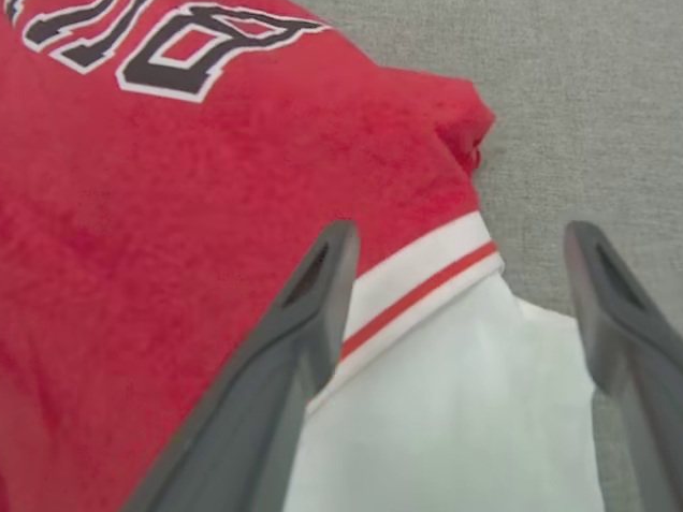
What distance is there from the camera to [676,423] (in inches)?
2.45

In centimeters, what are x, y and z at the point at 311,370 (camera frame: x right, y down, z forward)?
(-0.4, 1.8, 8.8)

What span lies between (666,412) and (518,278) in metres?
0.107

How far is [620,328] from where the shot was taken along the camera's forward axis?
7.5cm

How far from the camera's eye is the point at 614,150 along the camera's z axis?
0.188 metres

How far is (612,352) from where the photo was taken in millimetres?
77

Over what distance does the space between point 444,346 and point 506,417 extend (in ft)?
0.087

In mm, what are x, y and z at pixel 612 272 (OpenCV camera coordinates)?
(46, 3, 84)

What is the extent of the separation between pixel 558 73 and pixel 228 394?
0.193 meters

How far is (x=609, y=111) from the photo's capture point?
0.196 metres

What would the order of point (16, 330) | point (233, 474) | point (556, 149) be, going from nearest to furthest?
1. point (233, 474)
2. point (16, 330)
3. point (556, 149)

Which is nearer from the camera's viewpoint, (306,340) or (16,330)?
(306,340)

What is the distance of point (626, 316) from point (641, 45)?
7.72 inches

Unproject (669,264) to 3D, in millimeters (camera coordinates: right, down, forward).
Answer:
(115, 4, 169)

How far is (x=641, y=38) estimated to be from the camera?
0.214 meters

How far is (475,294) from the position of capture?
15.5cm

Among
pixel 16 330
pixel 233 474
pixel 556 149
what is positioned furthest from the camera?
pixel 556 149

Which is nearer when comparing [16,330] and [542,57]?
[16,330]

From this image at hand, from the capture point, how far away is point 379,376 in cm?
15.0

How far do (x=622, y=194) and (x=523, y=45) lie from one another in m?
0.082

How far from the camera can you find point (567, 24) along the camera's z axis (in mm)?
218

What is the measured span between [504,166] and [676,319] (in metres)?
0.080
